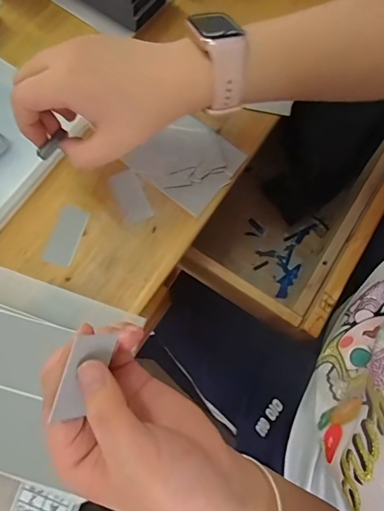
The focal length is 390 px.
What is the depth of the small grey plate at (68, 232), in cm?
34.1
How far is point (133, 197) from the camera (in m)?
0.349
